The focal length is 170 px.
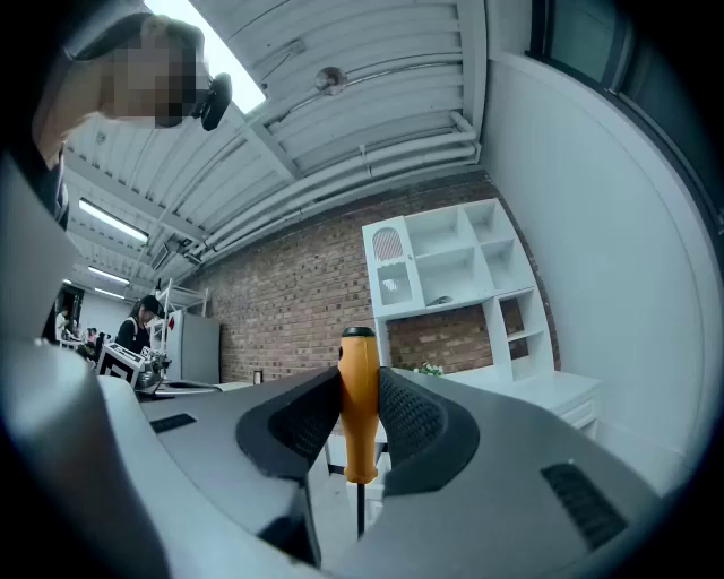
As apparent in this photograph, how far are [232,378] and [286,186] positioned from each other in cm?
239.1

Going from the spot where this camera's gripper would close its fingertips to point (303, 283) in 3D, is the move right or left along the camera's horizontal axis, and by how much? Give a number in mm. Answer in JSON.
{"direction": "left", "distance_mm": 555}

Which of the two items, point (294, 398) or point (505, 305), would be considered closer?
point (294, 398)

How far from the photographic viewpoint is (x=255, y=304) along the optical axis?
1775 millimetres

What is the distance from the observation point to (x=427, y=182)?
1.519m

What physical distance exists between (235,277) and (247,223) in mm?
759

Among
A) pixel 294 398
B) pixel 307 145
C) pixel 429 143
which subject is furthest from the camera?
pixel 307 145

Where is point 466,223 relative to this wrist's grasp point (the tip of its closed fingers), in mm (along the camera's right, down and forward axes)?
(704, -472, 882)

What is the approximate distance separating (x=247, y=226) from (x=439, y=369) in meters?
2.386

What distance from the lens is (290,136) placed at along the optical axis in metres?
1.261

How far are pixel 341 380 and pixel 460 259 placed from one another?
1.260 meters

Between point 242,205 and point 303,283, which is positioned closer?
point 303,283

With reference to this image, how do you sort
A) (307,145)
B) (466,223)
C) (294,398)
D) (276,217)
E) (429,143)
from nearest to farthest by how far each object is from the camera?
(294,398), (466,223), (429,143), (307,145), (276,217)

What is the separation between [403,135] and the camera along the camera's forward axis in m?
1.358

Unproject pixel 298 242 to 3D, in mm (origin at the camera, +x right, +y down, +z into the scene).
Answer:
(-703, -492, 1810)

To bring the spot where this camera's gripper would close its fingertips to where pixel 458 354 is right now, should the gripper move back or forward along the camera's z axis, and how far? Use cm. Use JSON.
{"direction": "forward", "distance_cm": 94.8}

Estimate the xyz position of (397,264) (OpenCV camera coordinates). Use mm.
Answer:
(224, -139, 1032)

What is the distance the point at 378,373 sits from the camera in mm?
103

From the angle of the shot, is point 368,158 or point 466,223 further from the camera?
point 368,158

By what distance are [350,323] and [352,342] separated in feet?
4.234

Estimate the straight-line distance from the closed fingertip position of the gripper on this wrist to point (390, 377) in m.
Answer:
0.028

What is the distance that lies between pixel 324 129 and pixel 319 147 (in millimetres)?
198

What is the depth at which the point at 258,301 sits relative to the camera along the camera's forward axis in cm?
176.7

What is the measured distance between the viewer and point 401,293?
1.001 meters

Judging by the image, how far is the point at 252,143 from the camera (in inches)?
42.41

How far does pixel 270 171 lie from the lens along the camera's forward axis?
1562 mm

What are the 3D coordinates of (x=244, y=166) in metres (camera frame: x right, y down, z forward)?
(-1.274, -1.316, 1.430)
